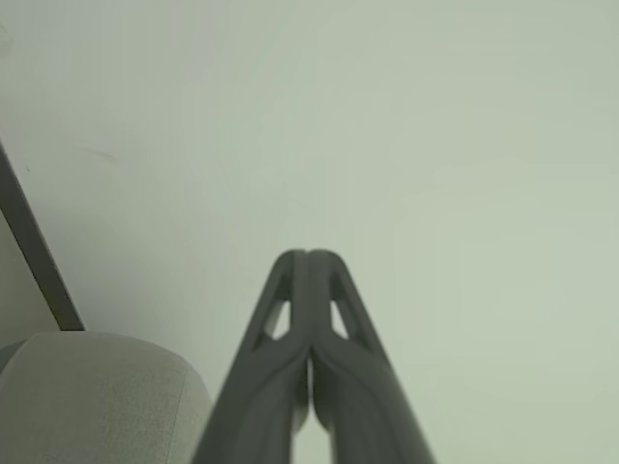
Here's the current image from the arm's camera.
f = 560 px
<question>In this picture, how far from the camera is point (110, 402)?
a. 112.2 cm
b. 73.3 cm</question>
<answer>b</answer>
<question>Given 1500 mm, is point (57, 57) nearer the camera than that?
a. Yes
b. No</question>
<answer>a</answer>
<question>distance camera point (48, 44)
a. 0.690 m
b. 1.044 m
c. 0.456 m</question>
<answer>a</answer>
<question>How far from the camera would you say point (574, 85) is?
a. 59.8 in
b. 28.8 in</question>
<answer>b</answer>
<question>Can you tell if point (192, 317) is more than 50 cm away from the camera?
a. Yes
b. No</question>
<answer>a</answer>
